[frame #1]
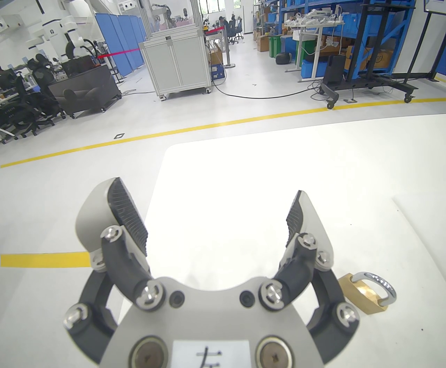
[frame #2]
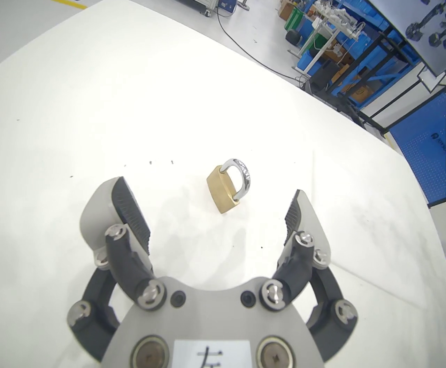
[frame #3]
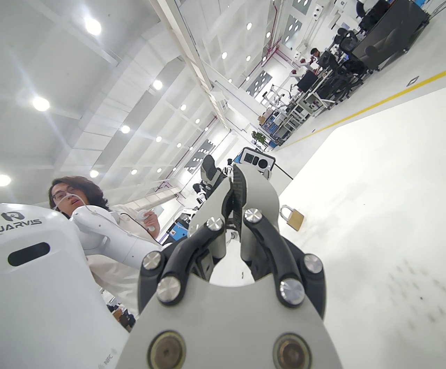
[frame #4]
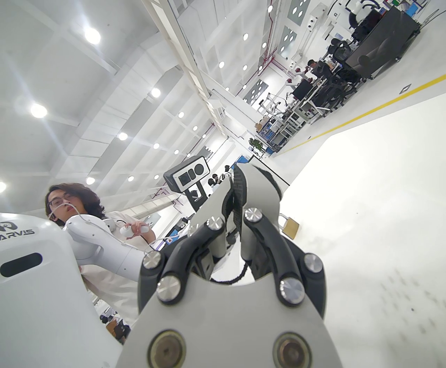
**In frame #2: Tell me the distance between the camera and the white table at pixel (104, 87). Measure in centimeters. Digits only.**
19.9

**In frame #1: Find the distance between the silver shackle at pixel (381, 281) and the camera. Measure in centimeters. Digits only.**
13.8

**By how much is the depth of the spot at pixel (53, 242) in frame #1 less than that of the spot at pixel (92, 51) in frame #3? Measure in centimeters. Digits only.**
106.7

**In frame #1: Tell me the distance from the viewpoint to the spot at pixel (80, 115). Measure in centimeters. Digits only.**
319.1

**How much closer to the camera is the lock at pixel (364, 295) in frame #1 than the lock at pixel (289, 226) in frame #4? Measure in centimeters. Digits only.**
25.2

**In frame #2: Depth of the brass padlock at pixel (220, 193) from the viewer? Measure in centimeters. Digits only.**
17.6

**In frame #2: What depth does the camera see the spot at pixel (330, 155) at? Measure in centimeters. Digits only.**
33.7

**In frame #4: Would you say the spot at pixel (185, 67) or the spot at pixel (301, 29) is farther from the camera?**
spot at pixel (301, 29)

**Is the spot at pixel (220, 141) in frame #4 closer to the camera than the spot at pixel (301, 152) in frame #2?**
no

